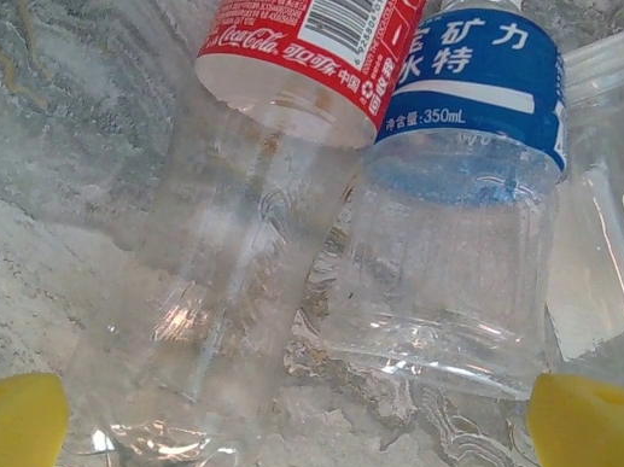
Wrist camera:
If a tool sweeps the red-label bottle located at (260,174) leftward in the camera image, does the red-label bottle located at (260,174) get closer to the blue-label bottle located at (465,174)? No.
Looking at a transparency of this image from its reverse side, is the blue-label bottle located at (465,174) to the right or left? Left.
